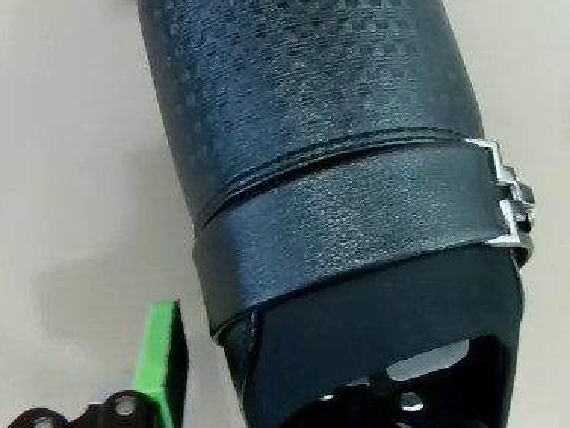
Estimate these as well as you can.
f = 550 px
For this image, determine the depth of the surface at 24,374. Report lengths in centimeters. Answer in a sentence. The picture puts the surface at 24,374 at a depth of 19.4 cm.
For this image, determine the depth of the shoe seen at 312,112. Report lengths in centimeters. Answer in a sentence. The picture puts the shoe seen at 312,112 at a depth of 10.5 cm.
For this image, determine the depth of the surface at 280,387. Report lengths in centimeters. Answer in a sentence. The picture puts the surface at 280,387 at a depth of 9.8 cm.
